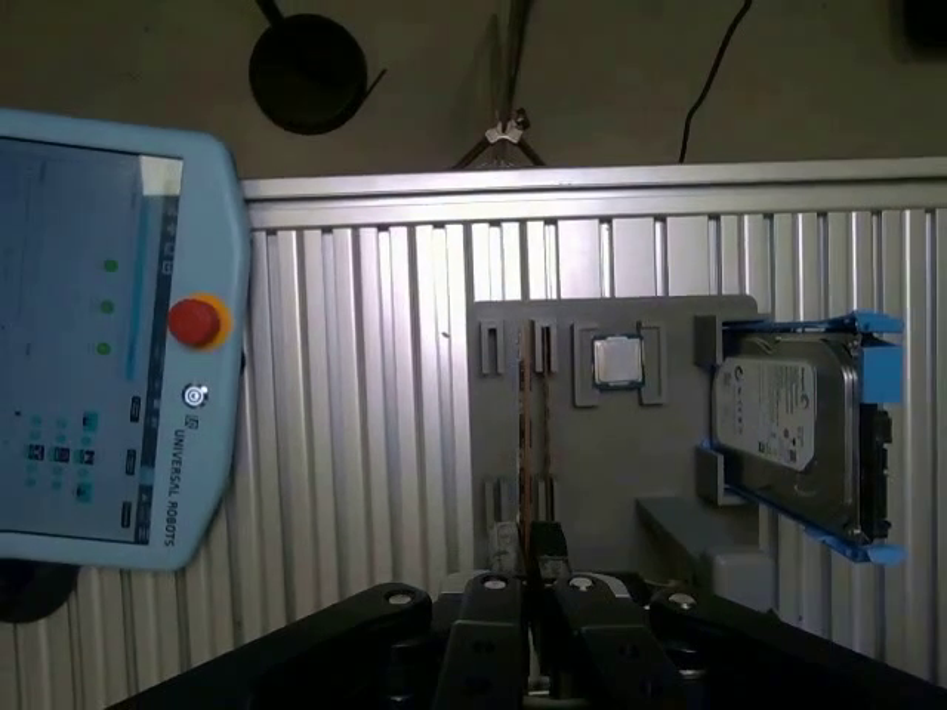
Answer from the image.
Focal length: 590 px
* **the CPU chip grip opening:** 34 mm
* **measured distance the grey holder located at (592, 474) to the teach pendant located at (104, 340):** 346 mm
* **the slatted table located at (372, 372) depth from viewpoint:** 419 mm
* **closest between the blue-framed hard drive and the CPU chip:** The blue-framed hard drive
